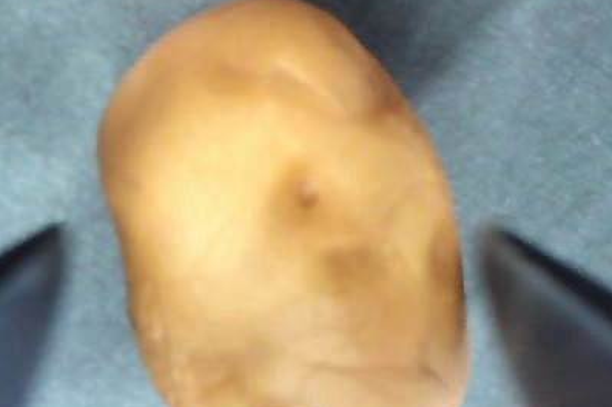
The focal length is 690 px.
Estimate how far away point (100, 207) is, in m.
0.15
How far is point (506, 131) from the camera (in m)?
0.17
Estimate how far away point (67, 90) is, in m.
0.15
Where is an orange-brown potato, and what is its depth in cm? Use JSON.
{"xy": [285, 218], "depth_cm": 10.3}
